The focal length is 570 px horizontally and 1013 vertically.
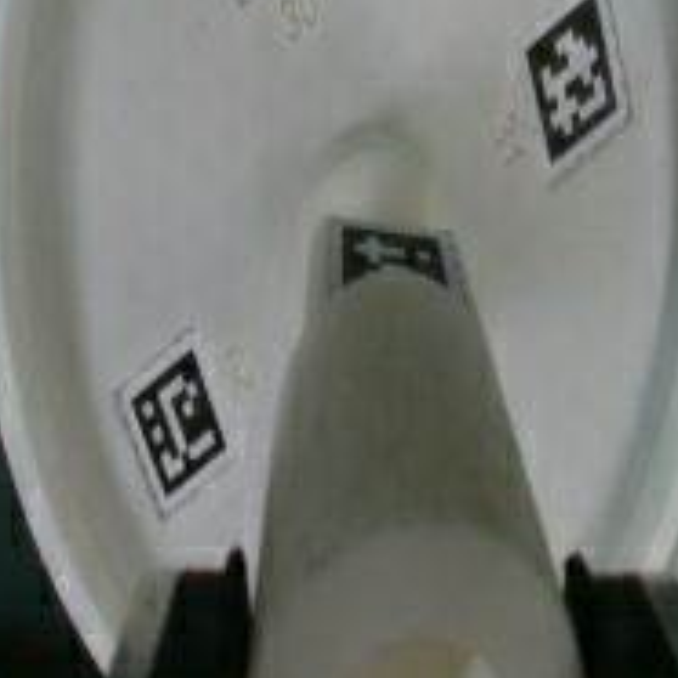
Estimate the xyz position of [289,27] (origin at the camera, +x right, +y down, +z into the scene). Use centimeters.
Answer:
(-1.3, -4.6, 15.1)

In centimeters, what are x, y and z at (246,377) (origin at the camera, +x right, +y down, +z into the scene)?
(-2.7, 0.6, 16.7)

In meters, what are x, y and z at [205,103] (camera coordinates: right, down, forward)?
(-0.035, -0.035, 0.154)

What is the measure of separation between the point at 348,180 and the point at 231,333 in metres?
0.041

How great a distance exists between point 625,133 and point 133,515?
6.04 inches

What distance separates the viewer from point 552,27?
0.153 m

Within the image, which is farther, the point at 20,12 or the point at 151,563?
the point at 151,563

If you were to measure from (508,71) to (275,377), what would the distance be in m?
0.081

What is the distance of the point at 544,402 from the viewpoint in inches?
6.80

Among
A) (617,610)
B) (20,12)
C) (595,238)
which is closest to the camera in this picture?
(617,610)

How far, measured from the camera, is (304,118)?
0.509 feet

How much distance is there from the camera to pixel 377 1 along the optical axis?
0.150 m

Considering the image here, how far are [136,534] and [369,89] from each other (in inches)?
3.87

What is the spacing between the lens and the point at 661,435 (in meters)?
0.173

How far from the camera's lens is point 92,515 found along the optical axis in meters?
0.166

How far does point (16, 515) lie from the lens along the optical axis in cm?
17.8

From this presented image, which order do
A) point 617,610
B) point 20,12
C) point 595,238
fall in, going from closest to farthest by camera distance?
point 617,610, point 20,12, point 595,238

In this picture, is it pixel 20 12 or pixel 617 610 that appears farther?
pixel 20 12

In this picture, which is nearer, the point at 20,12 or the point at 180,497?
the point at 20,12

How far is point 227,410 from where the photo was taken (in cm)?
16.8

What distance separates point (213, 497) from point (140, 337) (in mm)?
33

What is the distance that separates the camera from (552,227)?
0.163m

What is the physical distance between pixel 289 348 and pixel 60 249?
6.3 cm
